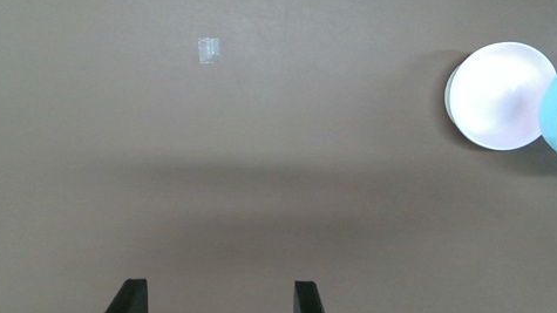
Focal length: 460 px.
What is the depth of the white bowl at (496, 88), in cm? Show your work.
Physical span ~ 11.9 cm
Opposite edges: (483, 145), (510, 42)
Span in the image = sqrt((510 - 483)**2 + (145 - 42)**2) = 106 px
Depth = focal length * physical span / span in the image = 460 * 11.9 / 106 = 51.6 cm
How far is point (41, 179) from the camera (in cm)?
56.4
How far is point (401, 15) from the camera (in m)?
0.538
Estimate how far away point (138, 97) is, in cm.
55.3
